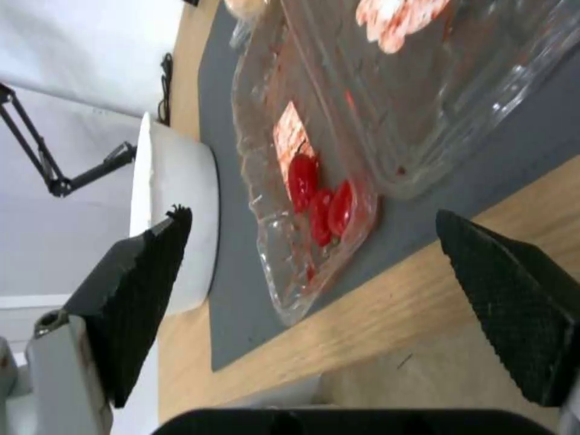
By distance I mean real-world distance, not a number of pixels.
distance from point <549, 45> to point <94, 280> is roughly 17 cm
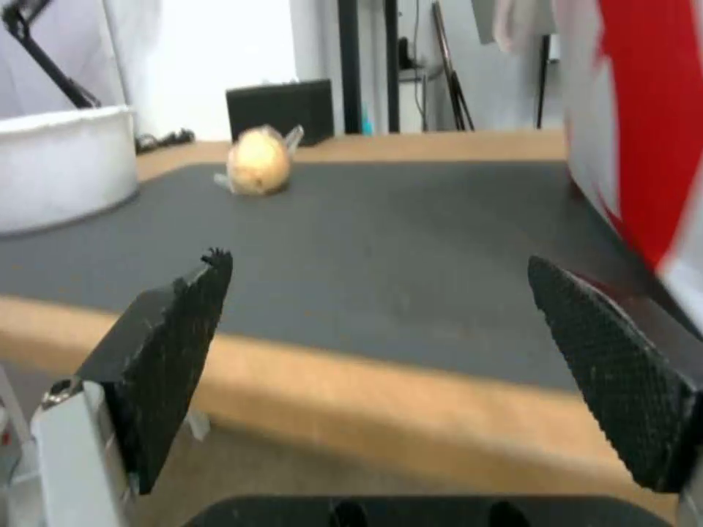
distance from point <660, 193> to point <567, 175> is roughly 26 cm
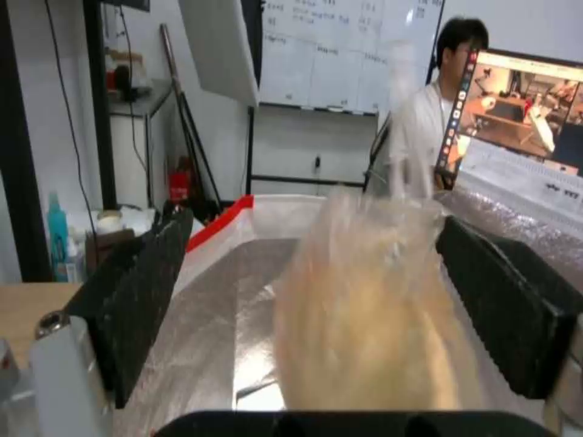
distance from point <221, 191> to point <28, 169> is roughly 235 cm
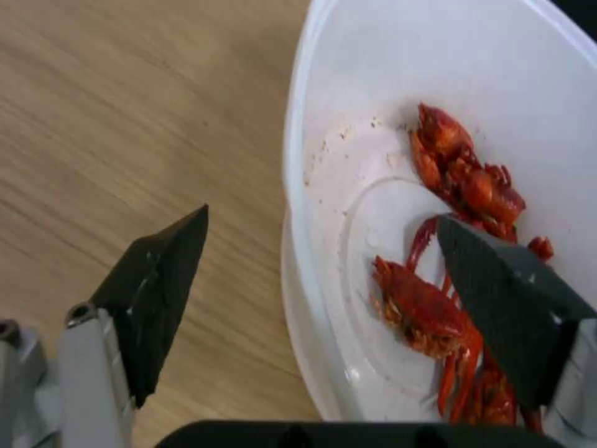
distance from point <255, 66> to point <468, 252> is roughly 19 cm
